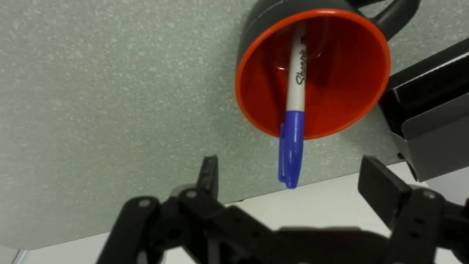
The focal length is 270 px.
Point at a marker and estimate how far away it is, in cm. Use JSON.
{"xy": [292, 127], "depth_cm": 16.9}
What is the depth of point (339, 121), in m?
0.175
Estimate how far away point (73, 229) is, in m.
0.468
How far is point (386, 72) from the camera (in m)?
0.143
